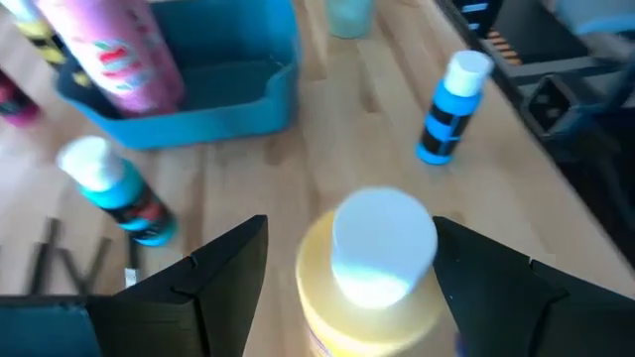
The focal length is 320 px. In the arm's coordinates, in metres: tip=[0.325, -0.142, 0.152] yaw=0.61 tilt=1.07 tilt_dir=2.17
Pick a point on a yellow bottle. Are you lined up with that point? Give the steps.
Yellow bottle: pixel (369, 267)
Where the gripper would land if it went straight down: (349, 237)
Error right in the image ≈ 0.001 m
Error up in the image ≈ -0.023 m
Image right, in the arm's axes = (cos(yaw), sin(yaw)) = (cos(0.61), sin(0.61)) = (0.820, 0.573)
Image up, in the arm's axes = (-sin(yaw), cos(yaw)) = (-0.573, 0.820)
Move = error right * image right + error up * image up = 0.001 * (0.820, 0.573) + (-0.023) * (-0.573, 0.820) = (0.014, -0.018) m
New position = tip + move = (0.325, -0.142) + (0.014, -0.018) = (0.339, -0.160) m
Length of the move = sqrt(0.014^2 + (-0.018)^2) = 0.023 m
Lined up (within 0.02 m)? 0.023 >= 0.02, so no
